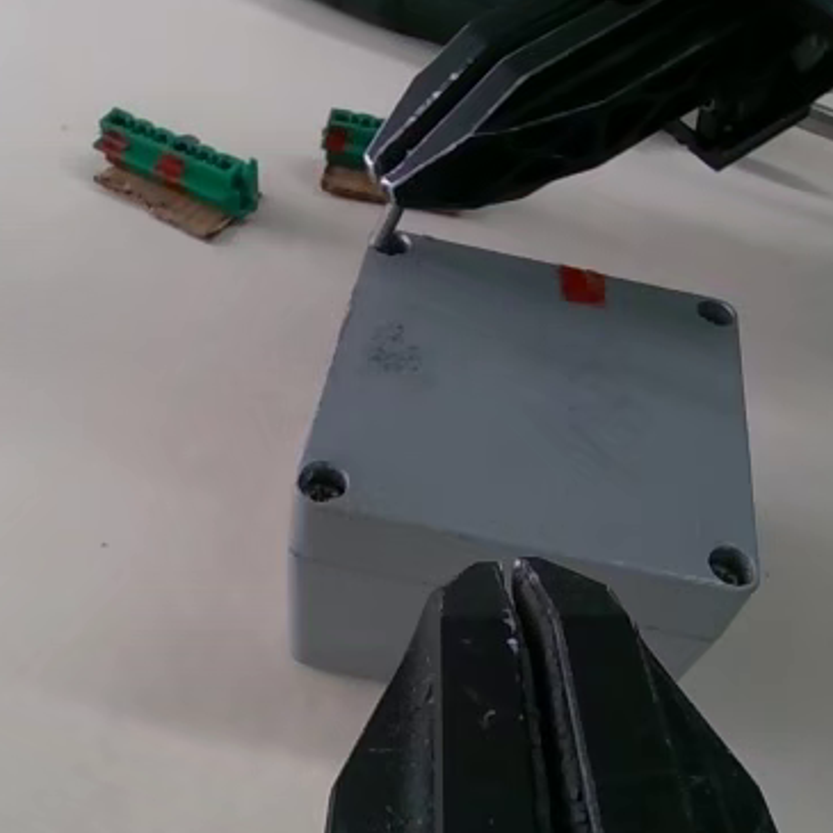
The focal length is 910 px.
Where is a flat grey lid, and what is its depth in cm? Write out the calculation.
Position in the image: (539, 432)
Opposite edges: (331, 368), (748, 447)
Size in pixels = √((748 - 331)² + (447 - 368)²) = 424 px
Physical size ≈ 7.5 cm
Depth = focal length × physical size / size in pixels = 910 × 7.5 / 424 = 16.1 cm
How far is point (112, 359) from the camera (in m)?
0.226
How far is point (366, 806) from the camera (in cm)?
6.4
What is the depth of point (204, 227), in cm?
25.6
